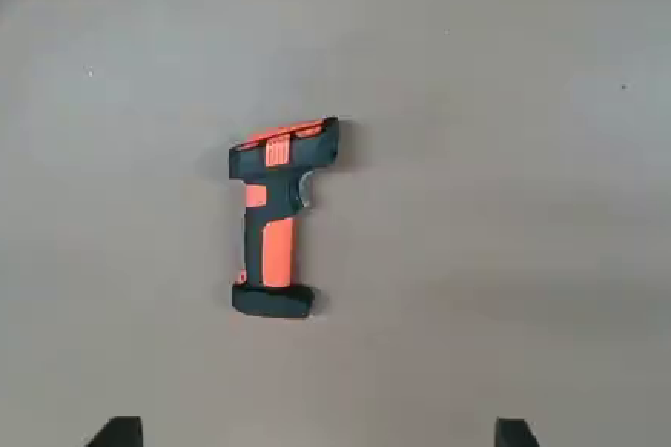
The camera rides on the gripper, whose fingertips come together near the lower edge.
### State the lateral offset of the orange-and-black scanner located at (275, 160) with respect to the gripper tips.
6.7 centimeters to the left.

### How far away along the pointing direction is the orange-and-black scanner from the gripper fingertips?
Roughly 37.8 centimeters.

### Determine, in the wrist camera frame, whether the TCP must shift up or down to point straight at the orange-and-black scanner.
Up.

